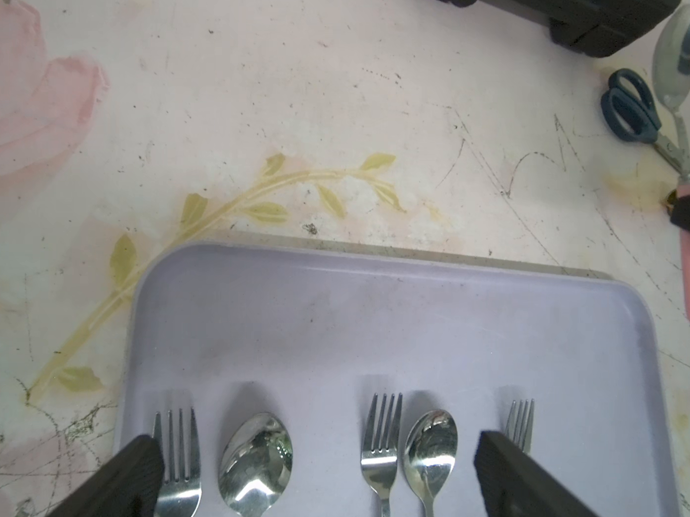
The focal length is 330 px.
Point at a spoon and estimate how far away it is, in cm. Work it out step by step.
Position in the image: (257, 455)
Opposite edges: (219, 477), (278, 498)
Size in pixels = √((278 - 219)² + (498 - 477)²) = 63 px
Physical size ≈ 3.4 cm
Distance from the camera = focal length × physical size / size in pixels = 330 × 3.4 / 63 = 17.8 cm
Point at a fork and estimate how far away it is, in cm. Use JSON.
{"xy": [379, 445], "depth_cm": 20.3}
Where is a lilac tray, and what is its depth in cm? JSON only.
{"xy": [287, 332], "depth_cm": 20.0}
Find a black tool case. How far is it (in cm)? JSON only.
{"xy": [599, 11], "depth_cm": 26.8}
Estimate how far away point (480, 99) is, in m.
0.27
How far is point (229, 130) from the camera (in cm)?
21.3
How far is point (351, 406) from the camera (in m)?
0.20
